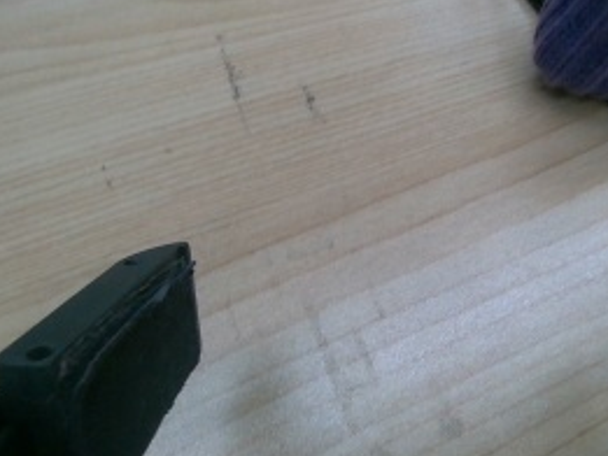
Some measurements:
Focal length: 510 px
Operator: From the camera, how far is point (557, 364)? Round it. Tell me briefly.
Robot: Somewhere near 11 centimeters.
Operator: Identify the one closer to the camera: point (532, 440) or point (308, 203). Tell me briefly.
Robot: point (532, 440)
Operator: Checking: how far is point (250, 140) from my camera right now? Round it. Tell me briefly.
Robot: 15 centimeters.
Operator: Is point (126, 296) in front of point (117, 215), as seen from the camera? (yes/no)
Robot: yes
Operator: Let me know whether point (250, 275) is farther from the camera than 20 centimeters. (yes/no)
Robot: no
